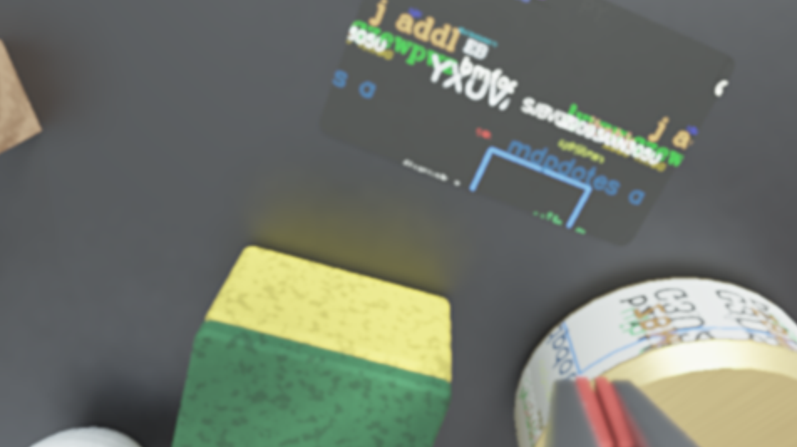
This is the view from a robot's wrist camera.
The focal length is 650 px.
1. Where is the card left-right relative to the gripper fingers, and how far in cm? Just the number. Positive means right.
-0.4
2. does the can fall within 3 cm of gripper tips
Nope
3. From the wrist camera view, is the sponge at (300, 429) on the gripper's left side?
Yep
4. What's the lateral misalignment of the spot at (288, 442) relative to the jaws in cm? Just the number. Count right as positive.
-5.6
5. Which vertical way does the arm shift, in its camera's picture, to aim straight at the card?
up
